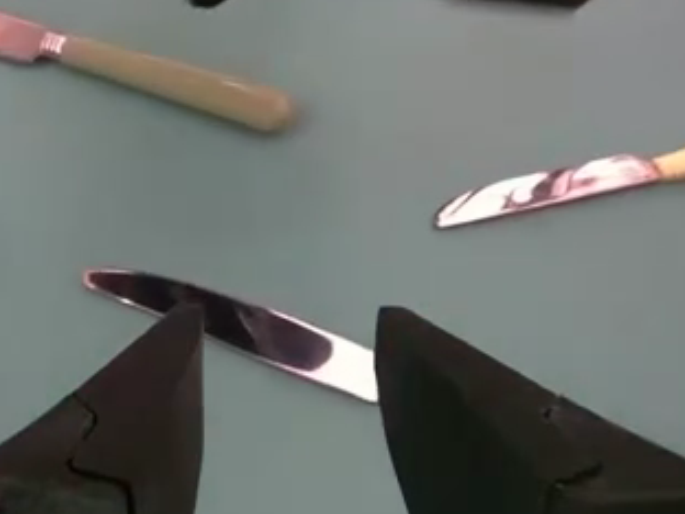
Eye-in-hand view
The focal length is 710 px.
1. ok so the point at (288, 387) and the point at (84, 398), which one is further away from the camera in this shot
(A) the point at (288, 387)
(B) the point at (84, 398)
A
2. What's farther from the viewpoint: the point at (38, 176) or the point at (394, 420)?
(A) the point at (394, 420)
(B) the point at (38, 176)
B
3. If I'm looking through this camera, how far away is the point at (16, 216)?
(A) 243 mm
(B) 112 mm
A
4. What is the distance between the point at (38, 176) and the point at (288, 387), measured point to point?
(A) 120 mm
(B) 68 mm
A
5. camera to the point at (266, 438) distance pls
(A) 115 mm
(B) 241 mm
B
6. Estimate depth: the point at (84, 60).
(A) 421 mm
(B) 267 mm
B
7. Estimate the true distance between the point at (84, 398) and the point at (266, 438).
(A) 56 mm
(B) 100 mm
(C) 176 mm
C
